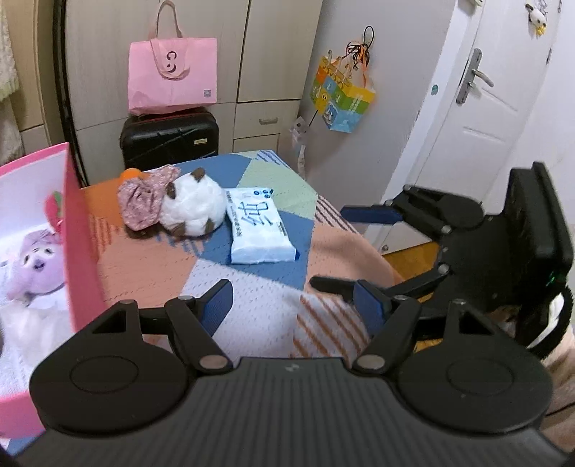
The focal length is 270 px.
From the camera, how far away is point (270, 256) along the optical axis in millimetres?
296

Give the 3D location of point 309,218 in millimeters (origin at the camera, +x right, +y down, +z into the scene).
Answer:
(26, -5, 373)

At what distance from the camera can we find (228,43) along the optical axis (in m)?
0.840

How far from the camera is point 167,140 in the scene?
30.65 inches

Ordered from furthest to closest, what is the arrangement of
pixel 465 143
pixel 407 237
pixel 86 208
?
pixel 407 237
pixel 465 143
pixel 86 208

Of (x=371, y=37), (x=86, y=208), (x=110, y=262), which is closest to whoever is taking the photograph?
(x=110, y=262)

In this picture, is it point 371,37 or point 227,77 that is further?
point 227,77

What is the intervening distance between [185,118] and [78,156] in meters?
0.485

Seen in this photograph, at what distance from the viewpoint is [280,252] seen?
30.0 cm

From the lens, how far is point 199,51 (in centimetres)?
73.6

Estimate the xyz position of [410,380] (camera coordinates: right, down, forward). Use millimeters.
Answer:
(27, 35, 48)

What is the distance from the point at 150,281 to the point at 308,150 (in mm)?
1135

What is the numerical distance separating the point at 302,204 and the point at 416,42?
0.685 metres

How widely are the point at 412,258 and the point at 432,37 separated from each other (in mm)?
1063

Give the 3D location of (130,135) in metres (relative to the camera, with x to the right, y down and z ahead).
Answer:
(-0.516, -0.280, 0.722)

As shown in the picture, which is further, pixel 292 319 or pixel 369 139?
pixel 369 139

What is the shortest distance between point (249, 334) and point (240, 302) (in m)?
0.036

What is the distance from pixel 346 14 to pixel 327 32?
0.460 ft

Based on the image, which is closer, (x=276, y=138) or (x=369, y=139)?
(x=369, y=139)

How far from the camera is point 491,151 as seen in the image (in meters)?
0.986

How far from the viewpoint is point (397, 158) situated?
0.822 metres

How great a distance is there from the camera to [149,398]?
40 mm

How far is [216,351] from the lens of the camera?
0.064 meters
